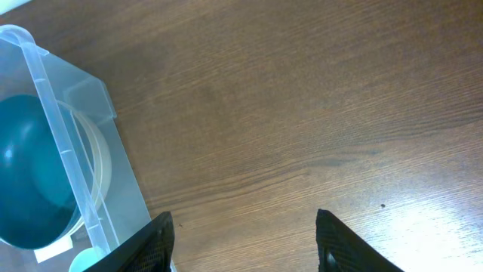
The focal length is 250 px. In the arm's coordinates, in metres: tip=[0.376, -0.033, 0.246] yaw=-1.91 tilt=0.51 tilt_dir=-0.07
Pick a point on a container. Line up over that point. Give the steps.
Container: at (38, 75)
Where the gripper would land: (266, 171)
Offset right in the picture ≈ -0.234 m
Offset up in the picture ≈ 0.105 m
Picture right, in the arm's axes = (cos(yaw), sin(yaw)) = (cos(-1.91), sin(-1.91)) = (-0.333, -0.943)
Picture up, in the arm's axes = (-sin(yaw), cos(yaw)) = (0.943, -0.333)
Move = offset right · picture right + offset up · picture up = -0.234 · (-0.333, -0.943) + 0.105 · (0.943, -0.333) = (0.177, 0.186) m
Goal = tip + move = (0.376, -0.033) + (0.177, 0.186) = (0.553, 0.153) m
Distance to move = √(0.177² + 0.186²) = 0.257 m
Lined up already (within 0.02 m)? 0.257 ≥ 0.02, so no
